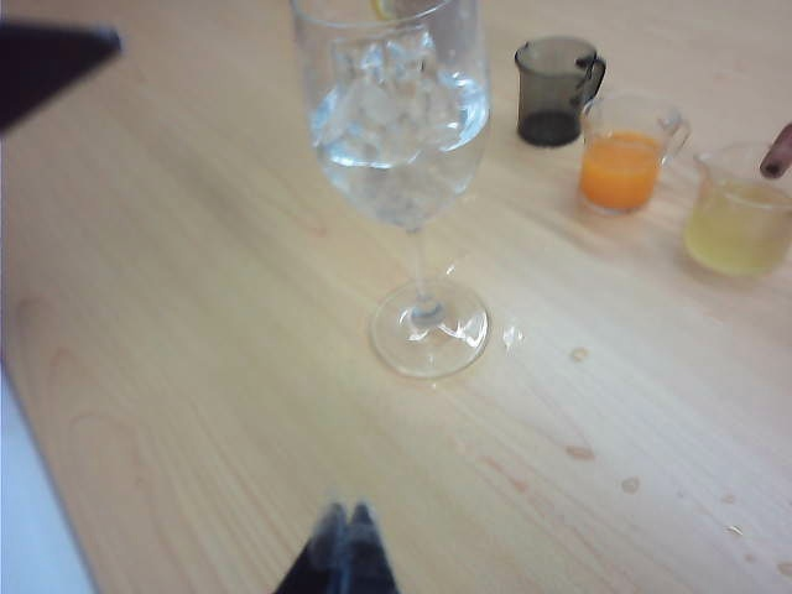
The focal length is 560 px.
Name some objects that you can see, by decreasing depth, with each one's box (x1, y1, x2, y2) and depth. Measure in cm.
1. dark gray cup: [515, 37, 605, 147], 40.5 cm
2. orange juice cup: [579, 93, 691, 214], 38.4 cm
3. yellow liquid cup: [684, 144, 792, 276], 32.4 cm
4. clear wine glass: [291, 0, 490, 377], 20.5 cm

